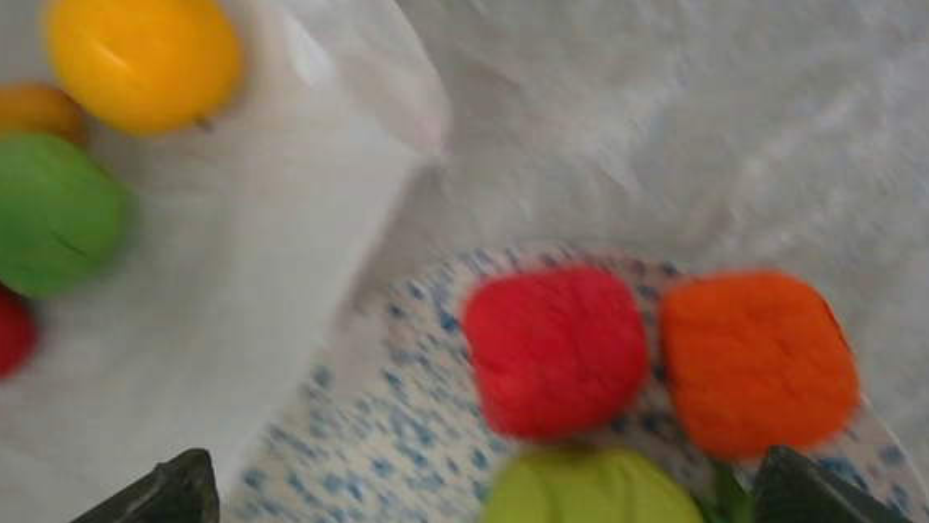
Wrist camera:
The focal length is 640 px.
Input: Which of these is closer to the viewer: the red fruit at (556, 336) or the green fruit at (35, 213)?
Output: the red fruit
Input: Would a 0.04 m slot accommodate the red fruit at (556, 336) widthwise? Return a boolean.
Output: false
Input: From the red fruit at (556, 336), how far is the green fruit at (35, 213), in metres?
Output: 0.218 m
